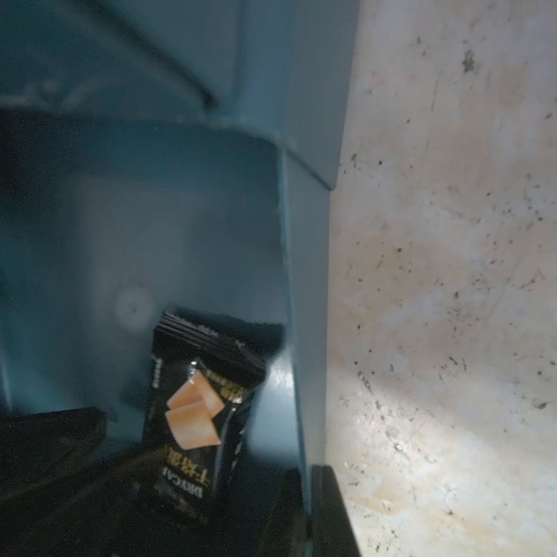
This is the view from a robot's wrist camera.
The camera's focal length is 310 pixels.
[request] I'd like to know the width of the black foil cookie packet at (208, 374).
[reply] 1.7 in
[request] What's the range from the camera to the black foil cookie packet at (208, 374)?
[reply] 5.1 in
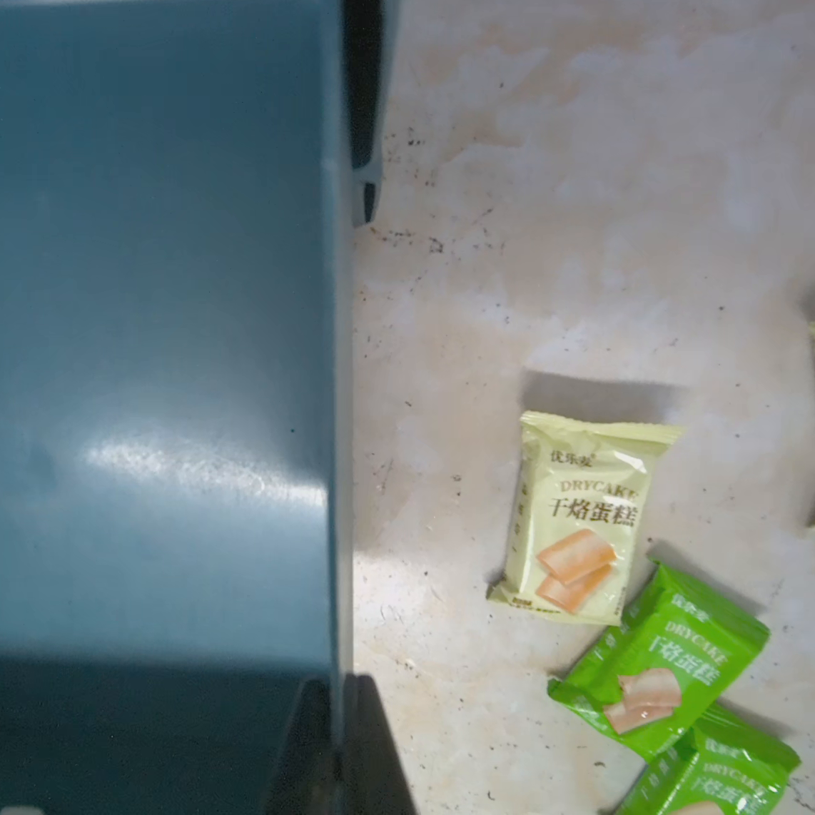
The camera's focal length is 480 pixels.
[request] What's the range from the camera to the green packet at (658, 667)?
[reply] 7.6 in
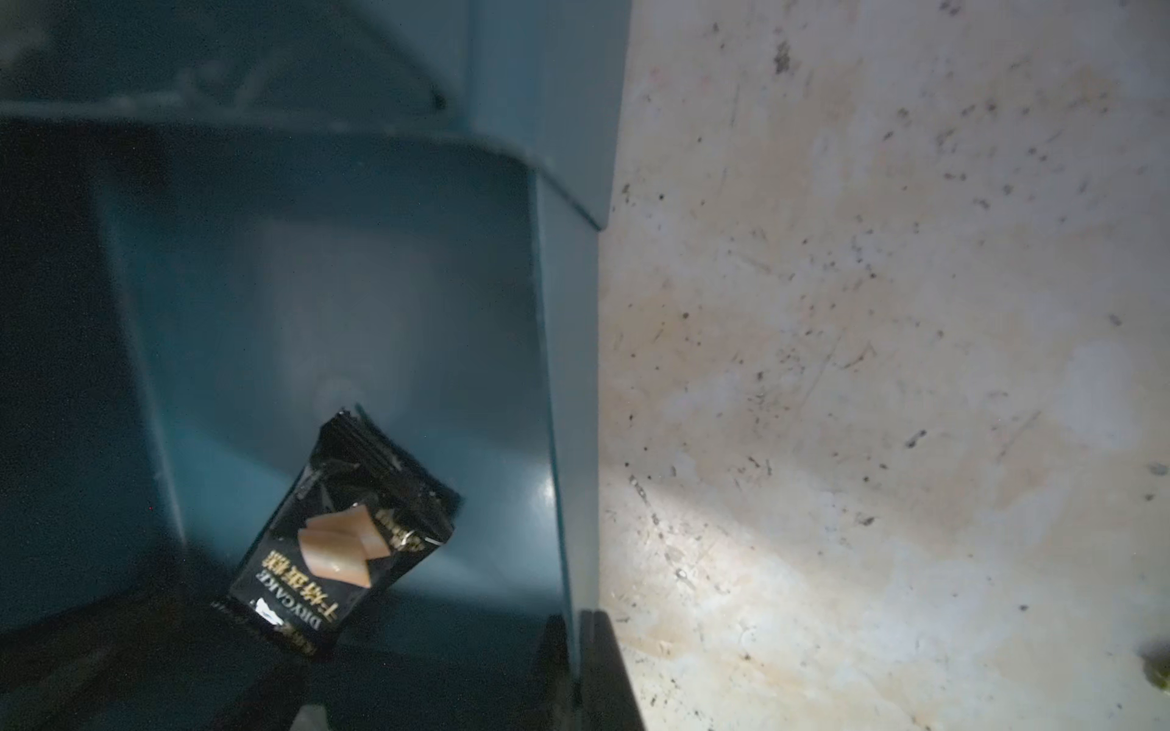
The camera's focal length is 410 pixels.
[request] What's the range from the camera to the black foil cookie packet at (359, 521)?
[reply] 5.3 in
